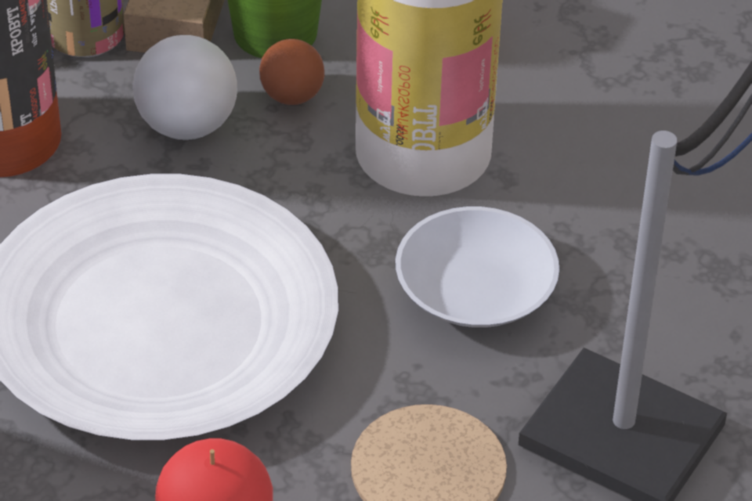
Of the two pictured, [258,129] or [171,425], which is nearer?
[171,425]

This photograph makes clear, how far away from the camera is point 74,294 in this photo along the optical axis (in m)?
1.42

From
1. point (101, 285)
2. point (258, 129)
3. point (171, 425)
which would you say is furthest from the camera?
point (258, 129)

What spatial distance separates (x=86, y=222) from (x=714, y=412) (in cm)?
40.1

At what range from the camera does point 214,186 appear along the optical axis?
57.52 inches

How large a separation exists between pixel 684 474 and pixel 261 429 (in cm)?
24.3

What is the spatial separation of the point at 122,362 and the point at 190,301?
6.2 cm

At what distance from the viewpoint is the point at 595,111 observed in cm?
154.6

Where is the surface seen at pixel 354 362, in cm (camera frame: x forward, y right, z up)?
(139.0, -1.3, -6.6)

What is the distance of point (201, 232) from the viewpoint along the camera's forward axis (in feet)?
4.76

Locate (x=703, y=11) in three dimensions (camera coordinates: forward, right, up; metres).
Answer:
(1.619, 0.225, 0.165)

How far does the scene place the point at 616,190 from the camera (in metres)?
1.49

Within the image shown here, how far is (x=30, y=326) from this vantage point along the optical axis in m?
1.39

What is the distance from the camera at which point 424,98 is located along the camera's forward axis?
4.684ft

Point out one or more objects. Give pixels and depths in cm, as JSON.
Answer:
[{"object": "plate", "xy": [161, 306], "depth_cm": 141.3}, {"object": "ball", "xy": [291, 72], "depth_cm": 151.4}]

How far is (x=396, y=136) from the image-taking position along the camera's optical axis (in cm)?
145.6

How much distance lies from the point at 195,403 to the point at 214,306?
0.08 meters
